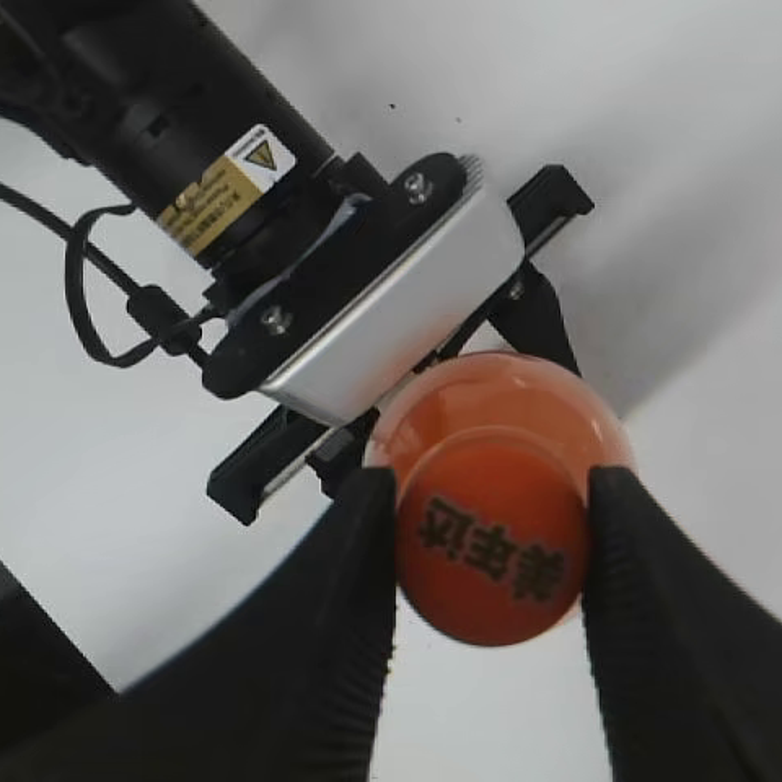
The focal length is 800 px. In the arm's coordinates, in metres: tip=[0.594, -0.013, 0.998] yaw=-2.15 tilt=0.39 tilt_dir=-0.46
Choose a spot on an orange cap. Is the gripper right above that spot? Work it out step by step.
Orange cap: pixel (494, 544)
Spot straight below the gripper: (494, 529)
Error right in the picture ≈ 0.000 m
Error up in the picture ≈ 0.000 m
Picture right, in the arm's axes = (cos(yaw), sin(yaw)) = (cos(-2.15), sin(-2.15)) = (-0.547, -0.837)
Picture up, in the arm's axes = (-sin(yaw), cos(yaw)) = (0.837, -0.547)
Move = error right × picture right + error up × picture up = 0.000 × (-0.547, -0.837) + 0.000 × (0.837, -0.547) = (0.000, 0.000) m
Target = tip + move = (0.594, -0.013) + (0.000, 0.000) = (0.594, -0.013) m
Length of the move = √(0.000² + 0.000²) = 0.000 m
Lined up (within 0.02 m)? 0.000 < 0.02, so yes
